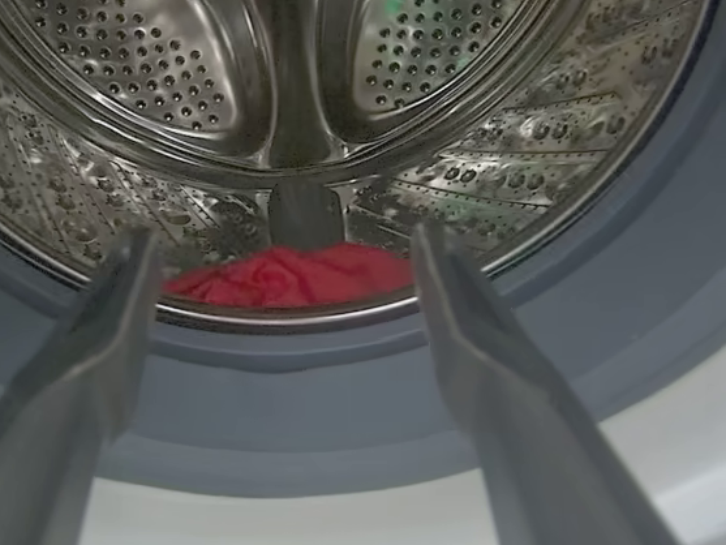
depth check: the surface at 159,150 vs the red garment at 290,275, which is farther Answer: the surface at 159,150
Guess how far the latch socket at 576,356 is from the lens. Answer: No latch socket in view, so I can't say.
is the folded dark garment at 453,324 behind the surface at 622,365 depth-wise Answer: There isn't a folded dark garment in this view.
